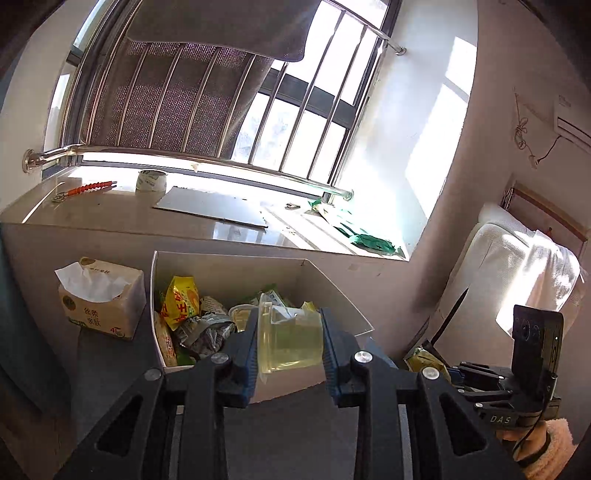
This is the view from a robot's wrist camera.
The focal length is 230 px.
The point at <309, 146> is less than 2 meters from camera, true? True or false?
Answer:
true
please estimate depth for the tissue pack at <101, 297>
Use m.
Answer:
about 0.218 meters
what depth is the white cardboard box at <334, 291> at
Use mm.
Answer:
about 391 millimeters
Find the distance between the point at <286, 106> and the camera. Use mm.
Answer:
about 722 millimeters
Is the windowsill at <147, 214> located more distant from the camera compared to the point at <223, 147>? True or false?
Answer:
false
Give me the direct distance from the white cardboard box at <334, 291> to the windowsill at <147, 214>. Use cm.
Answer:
about 40.4 centimeters
